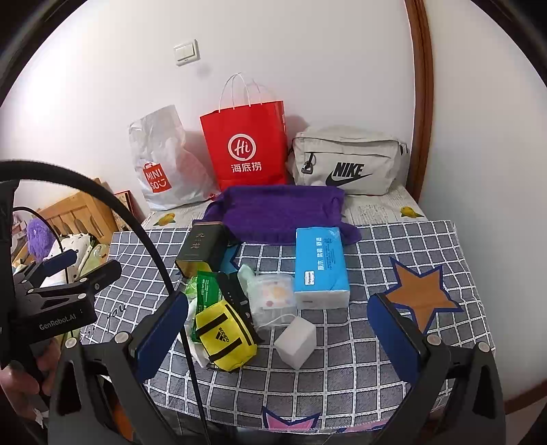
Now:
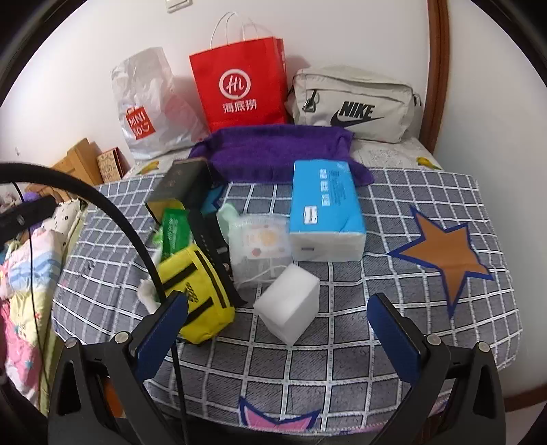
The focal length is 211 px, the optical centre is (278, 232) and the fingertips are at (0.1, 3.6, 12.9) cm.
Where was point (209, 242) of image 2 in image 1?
[234, 297]
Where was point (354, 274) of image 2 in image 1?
[342, 318]
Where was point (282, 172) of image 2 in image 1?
[286, 235]
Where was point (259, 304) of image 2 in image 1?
[276, 342]
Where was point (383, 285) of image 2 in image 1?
[363, 325]
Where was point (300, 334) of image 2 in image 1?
[304, 361]
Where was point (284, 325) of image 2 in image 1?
[293, 355]
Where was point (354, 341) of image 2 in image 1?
[342, 364]
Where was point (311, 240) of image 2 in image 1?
[310, 296]
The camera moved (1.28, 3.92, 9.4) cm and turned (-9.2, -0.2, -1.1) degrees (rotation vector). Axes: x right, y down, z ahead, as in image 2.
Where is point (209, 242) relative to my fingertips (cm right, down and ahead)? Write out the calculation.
Match in image 1: (234, 297)
Lens distortion: small
Corrected for the turn = (234, 297) rotated by (9.2, 0.2, 1.1) degrees = (235, 261)
Parallax in x = 235 − 209 = 26 px
Pixels from centre = 235 − 278 = -43 px
Depth = (focal length × move right − pixels from centre × move ahead) ÷ parallax = (211 × 1.28 − (-43) × 9.4) ÷ 26 = (270.08 − (-404.2)) ÷ 26 = 674.28 ÷ 26 = 25.9 cm
Right of the camera ≈ -8.8 cm
Down from the camera ≈ 1.2 cm
Offset = (right, down, depth) − fingertips = (-8.8, 1.2, 25.9) − (0.1, 3.6, 12.9) = (-8.9, -2.4, 13.0) cm
Between the fingers? no
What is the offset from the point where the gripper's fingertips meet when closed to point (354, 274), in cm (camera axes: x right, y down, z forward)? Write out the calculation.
Match in image 1: (342, 318)
Lens distortion: too large to triangulate
Estimated depth ≈ 24.3 cm
Right of the camera ≈ 9.3 cm
Down from the camera ≈ 5.1 cm
Offset = (right, down, depth) − fingertips = (9.3, 5.1, 24.3) − (0.1, 3.6, 12.9) = (9.2, 1.5, 11.4) cm
Between the fingers? no
